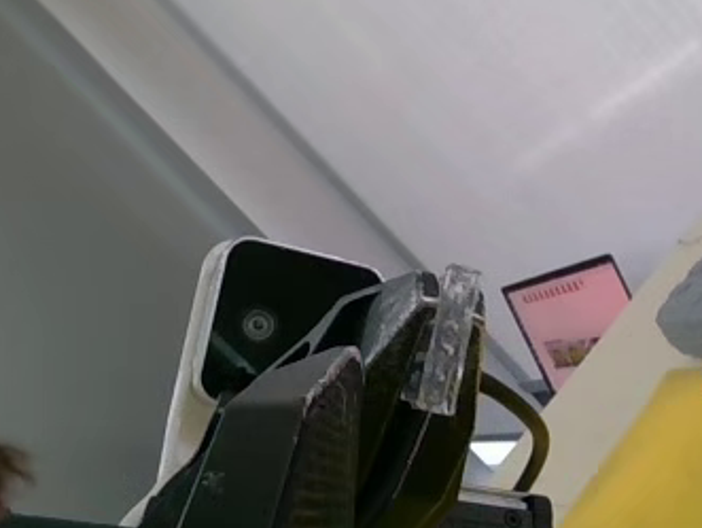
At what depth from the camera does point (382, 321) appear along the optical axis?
11.1 centimetres

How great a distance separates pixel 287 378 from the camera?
3.48 inches

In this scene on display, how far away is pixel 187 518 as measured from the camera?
0.066 meters

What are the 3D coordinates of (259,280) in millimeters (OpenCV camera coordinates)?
(-21, 4, 203)

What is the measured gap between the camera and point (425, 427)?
108mm

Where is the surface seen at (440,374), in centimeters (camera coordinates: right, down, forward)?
(1.1, 1.4, 10.3)

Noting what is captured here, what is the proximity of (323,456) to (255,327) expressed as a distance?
119mm

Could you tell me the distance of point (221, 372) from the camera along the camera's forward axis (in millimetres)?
197

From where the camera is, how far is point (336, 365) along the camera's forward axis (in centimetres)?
9.5

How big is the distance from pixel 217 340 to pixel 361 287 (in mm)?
37

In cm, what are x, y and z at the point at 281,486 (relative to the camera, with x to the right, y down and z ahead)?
(-0.5, 1.8, 6.8)

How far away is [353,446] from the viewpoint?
0.103 meters

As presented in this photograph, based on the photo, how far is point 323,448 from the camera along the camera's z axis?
8.3 centimetres

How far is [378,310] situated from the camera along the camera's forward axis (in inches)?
4.56
